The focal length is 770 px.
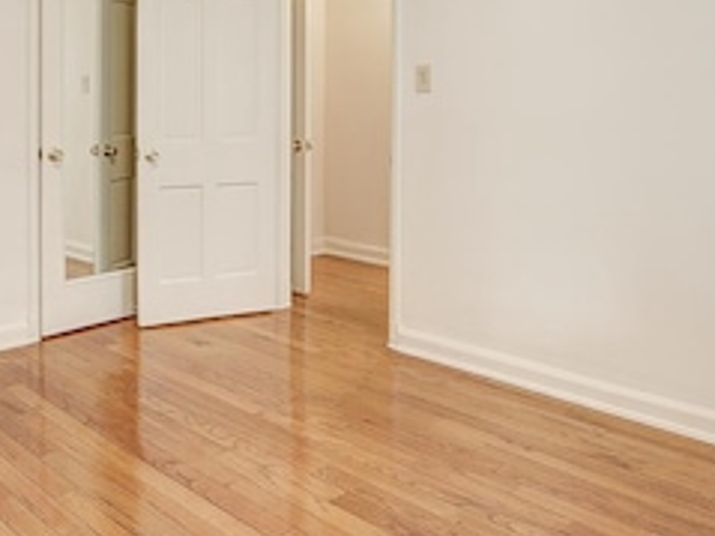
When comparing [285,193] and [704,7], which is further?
[285,193]

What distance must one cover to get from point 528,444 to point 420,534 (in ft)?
2.60

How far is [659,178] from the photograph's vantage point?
3.15 metres

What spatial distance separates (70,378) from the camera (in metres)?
3.30

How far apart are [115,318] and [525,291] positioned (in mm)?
2105

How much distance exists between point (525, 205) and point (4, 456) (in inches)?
90.7

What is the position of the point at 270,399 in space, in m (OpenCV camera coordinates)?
(-0.39, 0.51, 3.25)

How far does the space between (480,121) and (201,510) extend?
2062mm

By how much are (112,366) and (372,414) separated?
1.19 m

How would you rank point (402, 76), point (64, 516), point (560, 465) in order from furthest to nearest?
point (402, 76) → point (560, 465) → point (64, 516)

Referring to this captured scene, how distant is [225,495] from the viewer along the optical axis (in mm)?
2489

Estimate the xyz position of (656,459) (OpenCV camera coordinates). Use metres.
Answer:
(0.96, 0.60, 3.03)

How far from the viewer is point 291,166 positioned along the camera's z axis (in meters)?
4.67

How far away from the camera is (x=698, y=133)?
3038 mm

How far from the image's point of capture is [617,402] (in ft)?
11.1

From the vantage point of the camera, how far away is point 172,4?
380cm

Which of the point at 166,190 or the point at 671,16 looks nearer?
the point at 671,16

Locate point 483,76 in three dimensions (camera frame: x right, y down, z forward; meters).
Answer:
(0.53, -0.88, 3.50)

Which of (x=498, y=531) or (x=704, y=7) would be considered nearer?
(x=498, y=531)

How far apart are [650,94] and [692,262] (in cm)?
63

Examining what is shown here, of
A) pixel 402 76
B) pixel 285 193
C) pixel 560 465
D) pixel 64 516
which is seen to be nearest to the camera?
pixel 64 516

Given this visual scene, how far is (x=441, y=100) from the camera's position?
364 cm

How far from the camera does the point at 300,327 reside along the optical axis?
4.24 metres
